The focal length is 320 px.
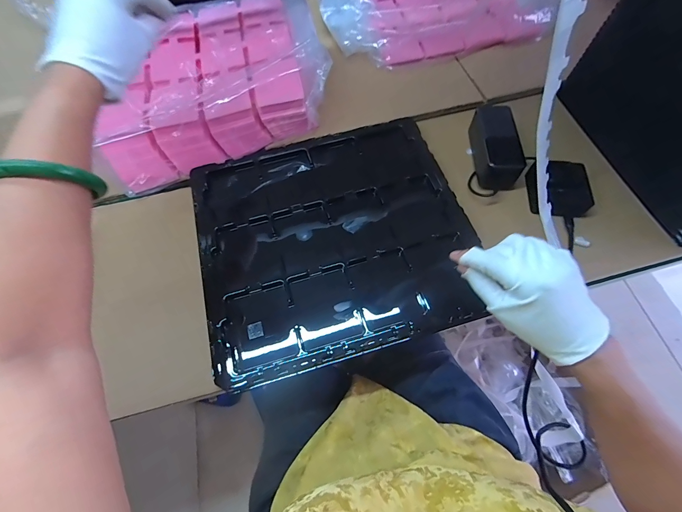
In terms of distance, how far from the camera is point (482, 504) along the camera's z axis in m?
0.261

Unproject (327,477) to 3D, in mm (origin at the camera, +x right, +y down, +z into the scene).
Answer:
(-17, 285, 417)

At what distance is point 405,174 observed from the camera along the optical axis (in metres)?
0.500

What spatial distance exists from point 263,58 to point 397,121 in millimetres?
248

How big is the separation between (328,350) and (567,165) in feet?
1.449

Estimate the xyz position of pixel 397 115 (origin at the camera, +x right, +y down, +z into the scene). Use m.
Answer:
(0.110, -0.275, 0.624)

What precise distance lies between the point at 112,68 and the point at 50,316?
8.57 inches

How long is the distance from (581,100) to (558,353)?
2.061 feet

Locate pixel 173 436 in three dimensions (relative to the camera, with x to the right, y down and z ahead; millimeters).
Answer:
(-521, 559, 1001)

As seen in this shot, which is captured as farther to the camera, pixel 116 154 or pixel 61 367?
pixel 116 154

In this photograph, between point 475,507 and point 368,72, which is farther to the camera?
point 368,72

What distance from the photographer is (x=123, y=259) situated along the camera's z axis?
0.492 m

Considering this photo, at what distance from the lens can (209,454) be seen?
3.442ft

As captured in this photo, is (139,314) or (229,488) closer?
(139,314)

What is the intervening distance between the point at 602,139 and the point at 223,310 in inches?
31.65

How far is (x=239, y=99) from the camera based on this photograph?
49.3 cm

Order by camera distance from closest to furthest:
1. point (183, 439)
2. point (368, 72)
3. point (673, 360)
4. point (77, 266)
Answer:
point (77, 266) < point (368, 72) < point (183, 439) < point (673, 360)

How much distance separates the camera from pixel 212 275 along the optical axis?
1.413 ft

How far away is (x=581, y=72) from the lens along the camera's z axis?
2.098ft

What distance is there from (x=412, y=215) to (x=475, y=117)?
21.1cm

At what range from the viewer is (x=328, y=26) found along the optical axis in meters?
0.636

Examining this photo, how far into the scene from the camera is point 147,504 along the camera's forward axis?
2.932 feet

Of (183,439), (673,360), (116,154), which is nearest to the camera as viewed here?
(116,154)
